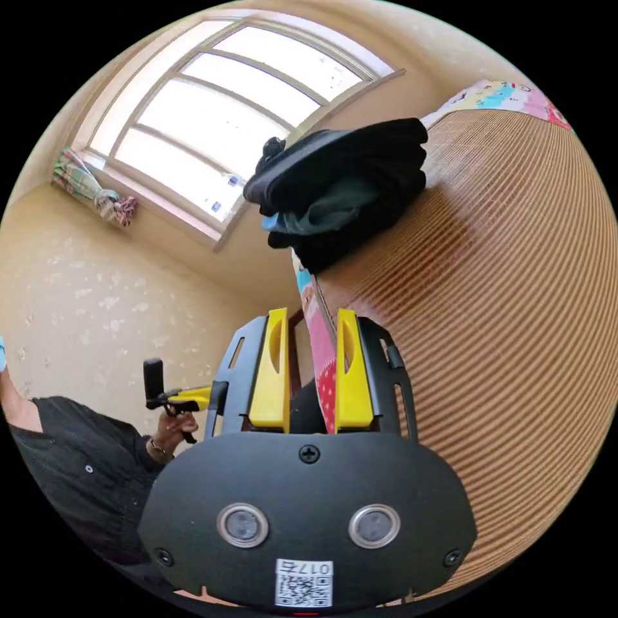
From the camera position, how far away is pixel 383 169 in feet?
0.748
